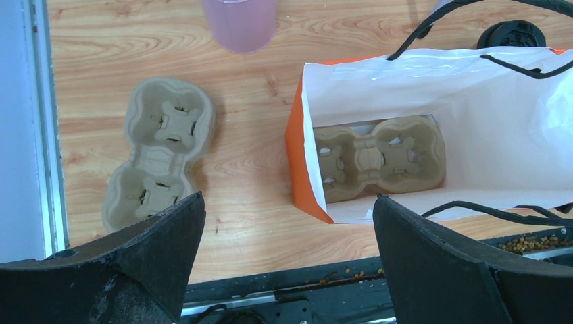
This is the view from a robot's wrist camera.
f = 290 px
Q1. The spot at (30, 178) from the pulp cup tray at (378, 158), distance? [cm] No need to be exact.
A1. Roughly 52 cm.

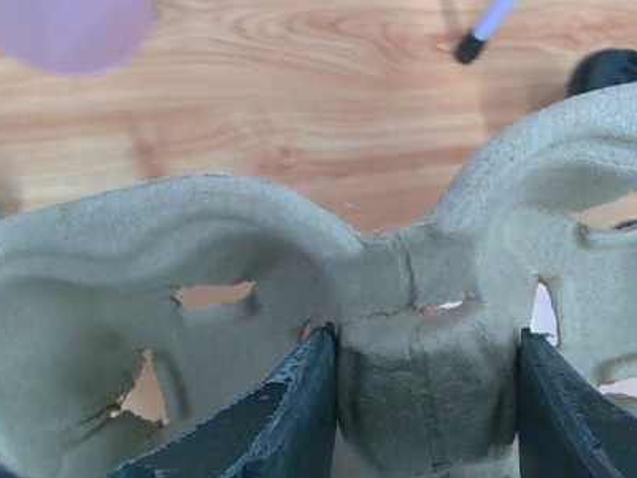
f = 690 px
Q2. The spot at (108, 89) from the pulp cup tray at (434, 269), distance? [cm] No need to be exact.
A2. Roughly 39 cm.

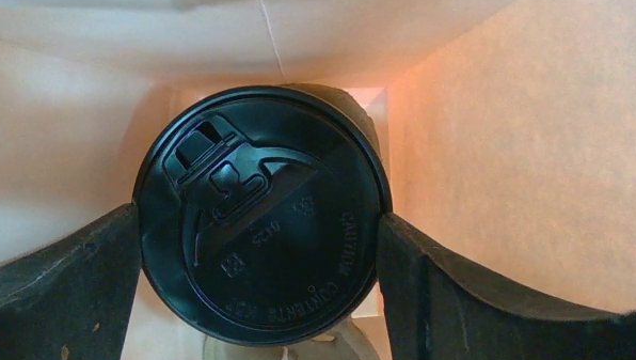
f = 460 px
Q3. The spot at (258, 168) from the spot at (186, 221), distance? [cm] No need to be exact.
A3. Roughly 3 cm.

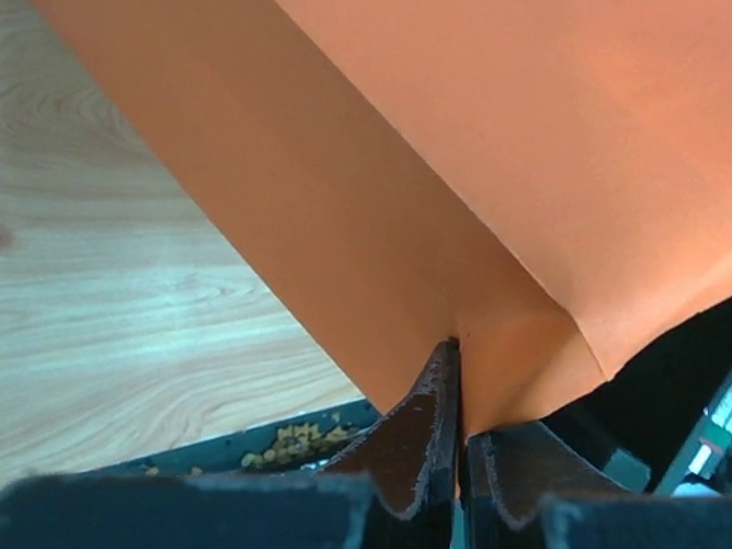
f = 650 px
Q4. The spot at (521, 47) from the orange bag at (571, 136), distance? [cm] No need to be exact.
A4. Roughly 2 cm.

